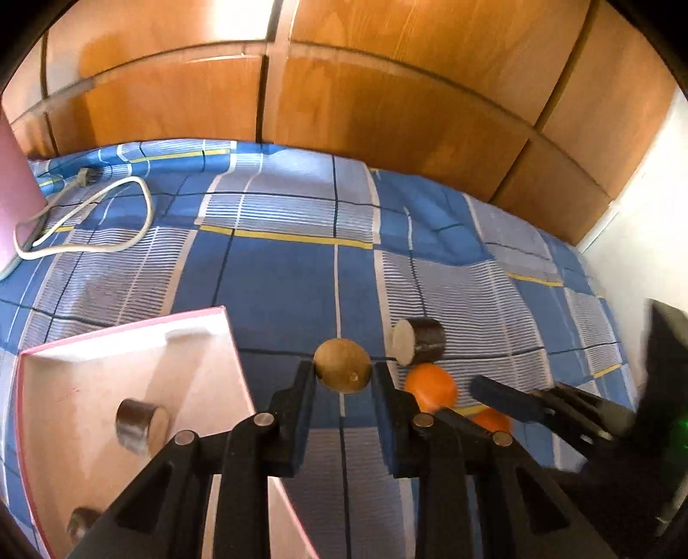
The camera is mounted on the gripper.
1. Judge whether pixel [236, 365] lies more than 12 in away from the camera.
No.
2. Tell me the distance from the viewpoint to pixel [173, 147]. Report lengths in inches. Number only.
9.9
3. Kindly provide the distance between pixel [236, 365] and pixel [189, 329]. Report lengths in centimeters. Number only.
4.6
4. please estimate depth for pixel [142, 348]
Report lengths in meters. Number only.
0.141
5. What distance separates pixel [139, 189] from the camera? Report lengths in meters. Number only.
0.219
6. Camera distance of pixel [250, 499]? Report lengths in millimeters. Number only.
45
